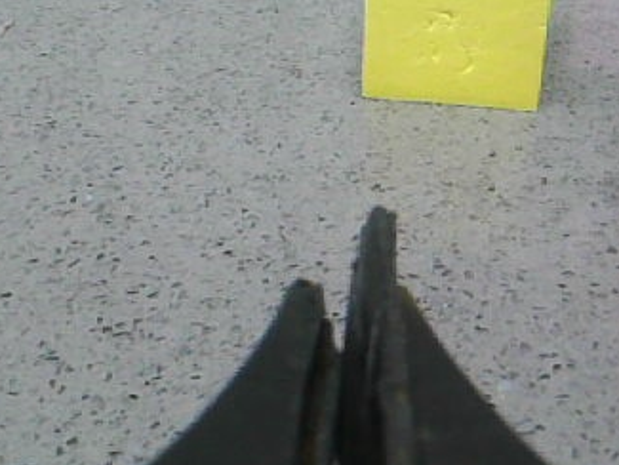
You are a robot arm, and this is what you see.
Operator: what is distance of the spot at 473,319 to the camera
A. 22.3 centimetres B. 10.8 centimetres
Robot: A. 22.3 centimetres
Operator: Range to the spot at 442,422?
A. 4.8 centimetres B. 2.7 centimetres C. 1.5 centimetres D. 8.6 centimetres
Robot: D. 8.6 centimetres
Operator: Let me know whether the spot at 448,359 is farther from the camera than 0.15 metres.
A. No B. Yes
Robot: A. No
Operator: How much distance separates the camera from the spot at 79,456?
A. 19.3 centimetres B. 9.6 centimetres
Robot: A. 19.3 centimetres
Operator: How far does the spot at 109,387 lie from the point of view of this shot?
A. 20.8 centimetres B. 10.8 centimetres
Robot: A. 20.8 centimetres
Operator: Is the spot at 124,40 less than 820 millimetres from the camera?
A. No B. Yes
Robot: B. Yes
